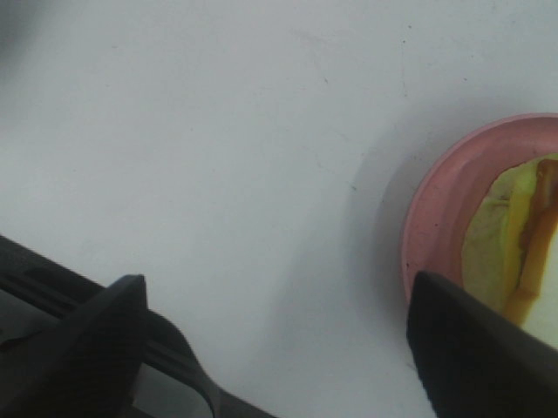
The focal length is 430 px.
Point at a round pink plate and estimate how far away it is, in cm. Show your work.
Position in the image: (436, 219)
Edge pixels: (404, 286), (526, 115)
Apparent size = √((526 - 404)² + (286 - 115)²) = 210 px
Physical size ≈ 13.9 cm
Distance = focal length · physical size / apparent size = 430 · 13.9 / 210 = 28.5 cm
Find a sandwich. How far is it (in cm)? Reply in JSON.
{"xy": [514, 248], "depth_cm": 28.5}
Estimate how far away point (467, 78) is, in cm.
32.8
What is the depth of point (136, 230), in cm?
30.5
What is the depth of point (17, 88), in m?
0.314
